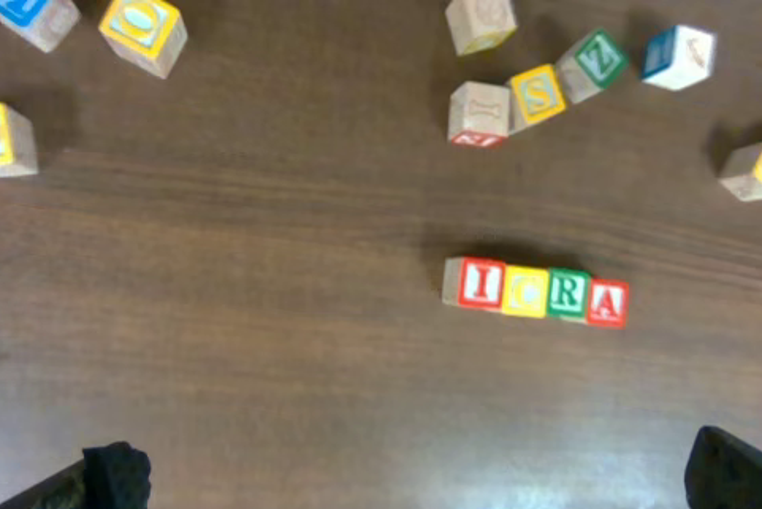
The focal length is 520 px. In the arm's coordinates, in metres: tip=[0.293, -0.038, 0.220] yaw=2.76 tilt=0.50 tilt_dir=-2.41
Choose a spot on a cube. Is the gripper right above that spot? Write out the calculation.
Cube: pixel (683, 48)
Going straight down, the gripper lands at: (309, 335)
Error right in the image ≈ 0.249 m
Error up in the image ≈ 0.198 m
Image right, in the arm's axes = (cos(yaw), sin(yaw)) = (cos(2.76), sin(2.76)) = (-0.928, 0.372)
Image up, in the arm's axes = (-sin(yaw), cos(yaw)) = (-0.372, -0.928)
Move = error right · image right + error up · image up = 0.249 · (-0.928, 0.372) + 0.198 · (-0.372, -0.928) = (-0.305, -0.091) m
New position = tip + move = (0.293, -0.038) + (-0.305, -0.091) = (-0.012, -0.129) m
Length of the move = √((-0.305)² + (-0.091)²) = 0.318 m
Lined up (within 0.02 m)? 0.318 ≥ 0.02, so no
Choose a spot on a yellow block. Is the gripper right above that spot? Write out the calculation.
Yellow block: pixel (525, 286)
Going straight down, the gripper lands at: (309, 335)
Error right in the image ≈ 0.132 m
Error up in the image ≈ 0.033 m
Image right, in the arm's axes = (cos(yaw), sin(yaw)) = (cos(2.76), sin(2.76)) = (-0.928, 0.372)
Image up, in the arm's axes = (-sin(yaw), cos(yaw)) = (-0.372, -0.928)
Move = error right · image right + error up · image up = 0.132 · (-0.928, 0.372) + 0.033 · (-0.372, -0.928) = (-0.135, 0.018) m
New position = tip + move = (0.293, -0.038) + (-0.135, 0.018) = (0.158, -0.020) m
Length of the move = √((-0.135)² + 0.018²) = 0.136 m
Lined up (within 0.02 m)? 0.136 ≥ 0.02, so no
